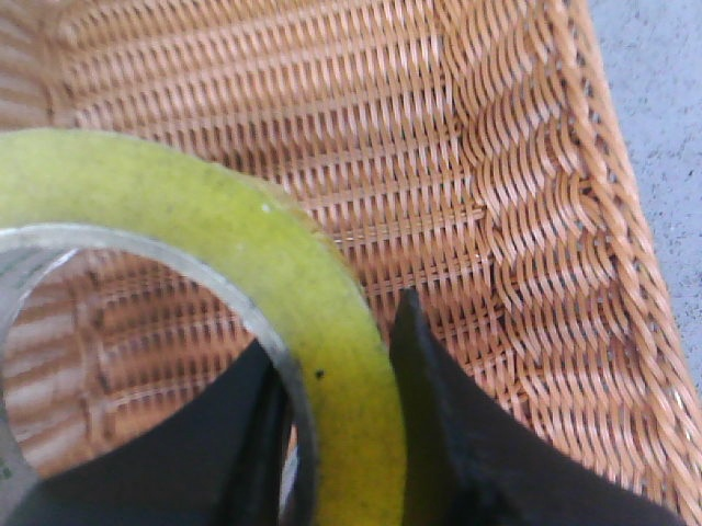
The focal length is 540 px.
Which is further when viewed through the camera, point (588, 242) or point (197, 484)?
point (588, 242)

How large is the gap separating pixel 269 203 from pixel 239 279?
14 millimetres

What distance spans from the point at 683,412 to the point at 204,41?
0.244 meters

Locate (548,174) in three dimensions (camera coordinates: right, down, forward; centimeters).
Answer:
(7.5, -2.4, 20.5)

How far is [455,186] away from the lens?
0.243m

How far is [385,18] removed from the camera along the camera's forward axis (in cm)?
25.3

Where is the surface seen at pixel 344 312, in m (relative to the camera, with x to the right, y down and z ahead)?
(-0.001, 0.013, 0.093)

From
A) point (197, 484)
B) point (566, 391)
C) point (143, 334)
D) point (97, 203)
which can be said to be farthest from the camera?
point (143, 334)

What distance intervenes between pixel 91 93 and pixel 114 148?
0.186 meters

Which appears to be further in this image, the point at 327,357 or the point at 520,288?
the point at 520,288

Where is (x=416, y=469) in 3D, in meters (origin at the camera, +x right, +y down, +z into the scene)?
(0.010, 0.038, 0.088)

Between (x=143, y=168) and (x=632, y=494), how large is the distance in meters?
0.083

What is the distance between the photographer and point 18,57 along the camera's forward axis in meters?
0.227

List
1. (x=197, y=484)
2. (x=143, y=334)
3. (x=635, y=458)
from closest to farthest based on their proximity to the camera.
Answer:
(x=197, y=484) → (x=635, y=458) → (x=143, y=334)

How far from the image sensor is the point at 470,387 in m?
0.090

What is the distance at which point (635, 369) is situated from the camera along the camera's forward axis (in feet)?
0.610

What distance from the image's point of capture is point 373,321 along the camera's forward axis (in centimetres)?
9.7

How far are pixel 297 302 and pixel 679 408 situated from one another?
0.509 ft

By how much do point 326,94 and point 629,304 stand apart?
15.2cm

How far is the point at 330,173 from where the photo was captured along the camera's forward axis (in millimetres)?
243

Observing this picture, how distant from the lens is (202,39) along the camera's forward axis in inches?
9.91

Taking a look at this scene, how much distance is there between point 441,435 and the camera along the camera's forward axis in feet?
0.252

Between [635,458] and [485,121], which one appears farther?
[485,121]
